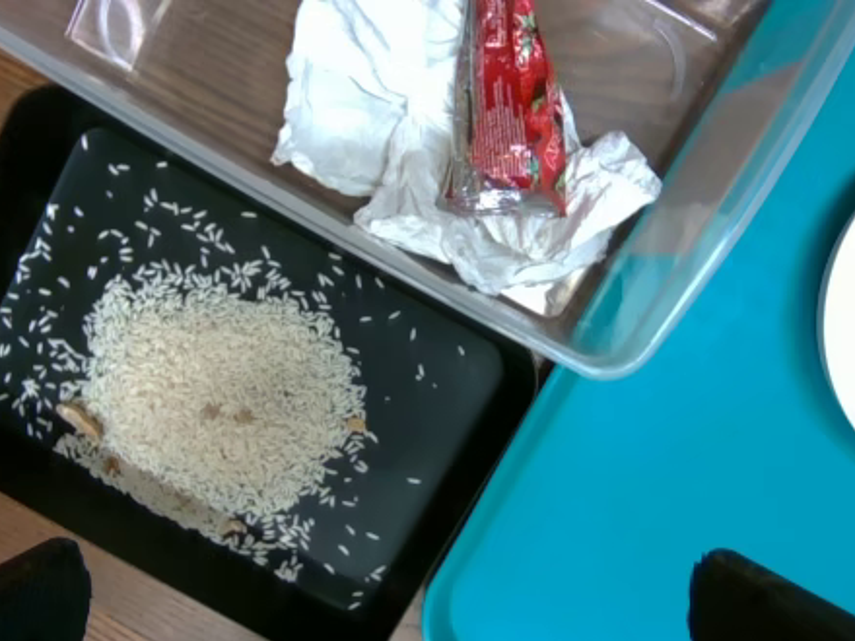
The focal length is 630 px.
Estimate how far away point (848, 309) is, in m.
0.300
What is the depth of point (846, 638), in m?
0.066
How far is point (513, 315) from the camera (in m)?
0.293
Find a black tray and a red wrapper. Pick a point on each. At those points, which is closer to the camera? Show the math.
Black tray: pixel (309, 624), depth ≈ 33.2 cm
Red wrapper: pixel (510, 162), depth ≈ 25.7 cm
Comparison: 25.7 < 33.2
Answer: red wrapper
